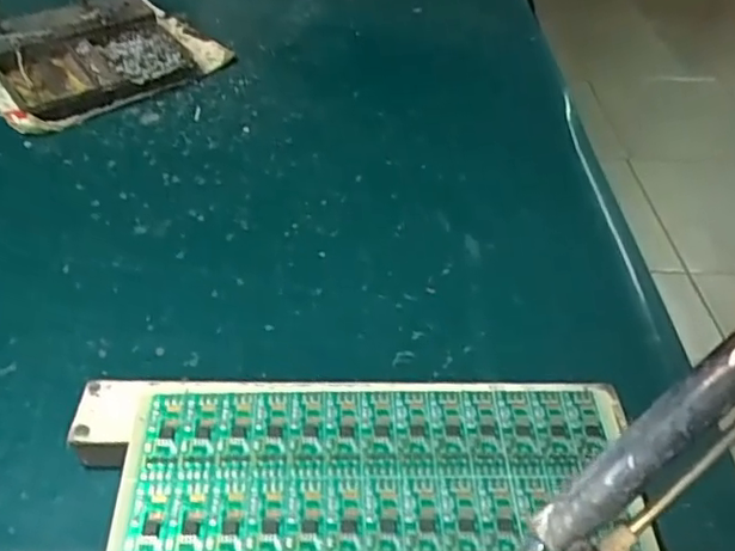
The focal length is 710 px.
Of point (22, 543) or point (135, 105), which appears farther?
point (135, 105)

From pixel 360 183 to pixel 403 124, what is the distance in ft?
0.223

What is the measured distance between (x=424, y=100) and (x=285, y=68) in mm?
96

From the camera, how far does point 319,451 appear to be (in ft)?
0.775

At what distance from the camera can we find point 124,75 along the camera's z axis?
1.429ft

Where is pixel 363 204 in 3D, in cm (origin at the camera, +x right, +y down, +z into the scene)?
(-0.2, -3.7, 37.4)

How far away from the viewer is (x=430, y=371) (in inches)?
11.86

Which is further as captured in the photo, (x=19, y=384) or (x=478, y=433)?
(x=19, y=384)

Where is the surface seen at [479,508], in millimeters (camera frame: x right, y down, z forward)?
(35, 73, 226)

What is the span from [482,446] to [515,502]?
0.069 ft

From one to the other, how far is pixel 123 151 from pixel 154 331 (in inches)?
5.59

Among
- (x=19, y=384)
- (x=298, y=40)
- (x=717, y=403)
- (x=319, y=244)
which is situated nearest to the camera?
(x=717, y=403)

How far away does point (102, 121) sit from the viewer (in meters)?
0.415

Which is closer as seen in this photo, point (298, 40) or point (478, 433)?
point (478, 433)

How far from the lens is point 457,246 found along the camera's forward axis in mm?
355

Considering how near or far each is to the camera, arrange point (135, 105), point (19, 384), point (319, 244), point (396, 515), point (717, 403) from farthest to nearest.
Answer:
1. point (135, 105)
2. point (319, 244)
3. point (19, 384)
4. point (396, 515)
5. point (717, 403)

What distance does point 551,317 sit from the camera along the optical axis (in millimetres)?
330

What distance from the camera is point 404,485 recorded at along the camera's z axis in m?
0.230

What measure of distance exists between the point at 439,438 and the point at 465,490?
0.064 ft

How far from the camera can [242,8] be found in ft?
1.733

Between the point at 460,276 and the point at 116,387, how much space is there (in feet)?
0.538

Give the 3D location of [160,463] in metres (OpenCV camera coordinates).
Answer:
(-0.068, 0.061, 0.230)

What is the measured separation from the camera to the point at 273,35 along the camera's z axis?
504 mm
